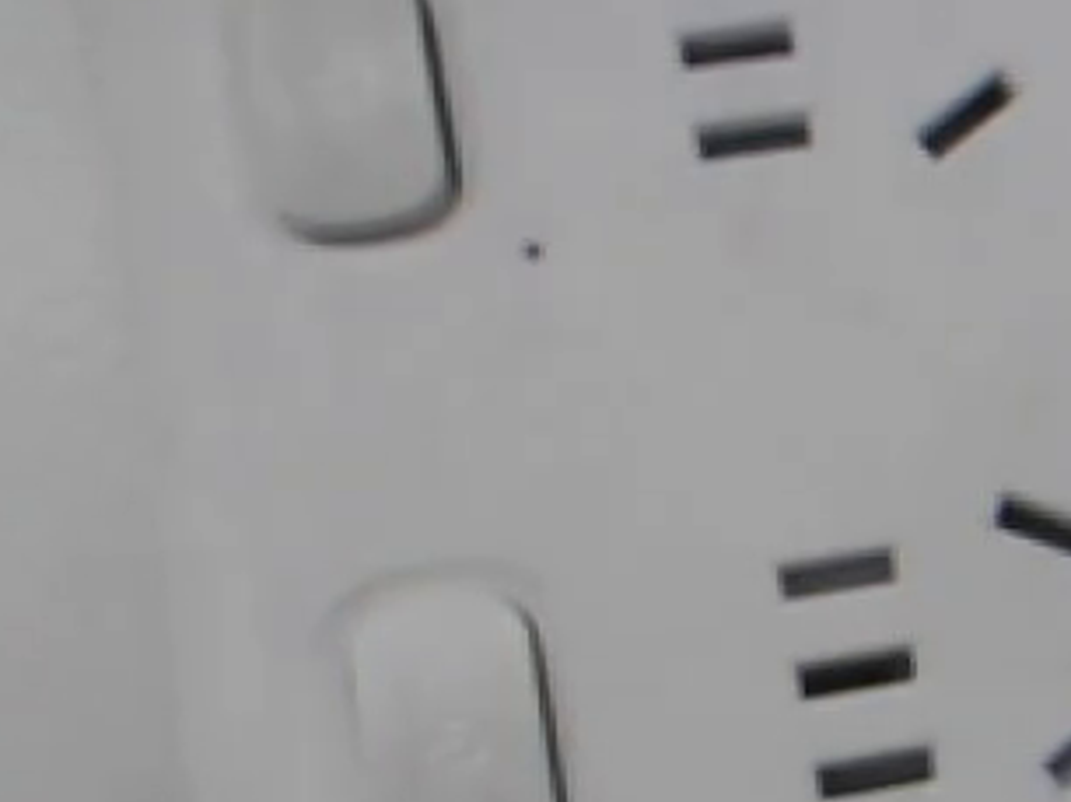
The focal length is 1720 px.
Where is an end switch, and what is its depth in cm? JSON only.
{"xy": [460, 740], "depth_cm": 10.2}
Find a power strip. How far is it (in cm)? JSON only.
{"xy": [778, 520], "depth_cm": 10.7}
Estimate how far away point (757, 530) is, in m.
0.106
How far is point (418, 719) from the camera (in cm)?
10.2
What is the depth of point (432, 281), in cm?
10.8
